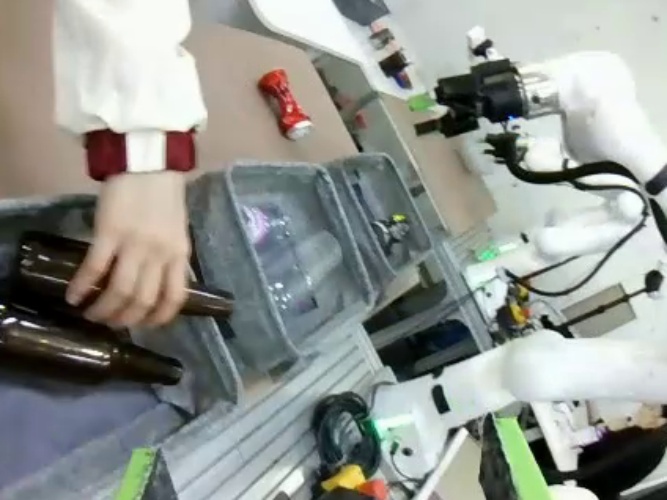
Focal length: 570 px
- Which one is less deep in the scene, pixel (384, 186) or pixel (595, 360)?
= pixel (595, 360)
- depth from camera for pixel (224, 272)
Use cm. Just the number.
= 57.5
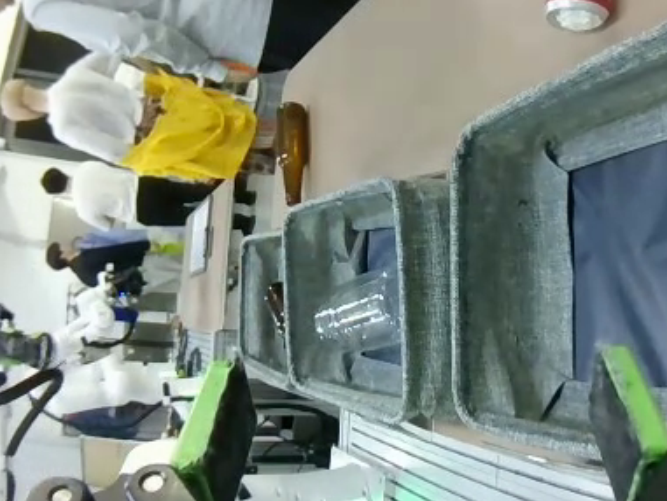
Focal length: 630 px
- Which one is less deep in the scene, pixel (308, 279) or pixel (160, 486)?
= pixel (160, 486)
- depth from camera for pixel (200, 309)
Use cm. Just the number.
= 270.9
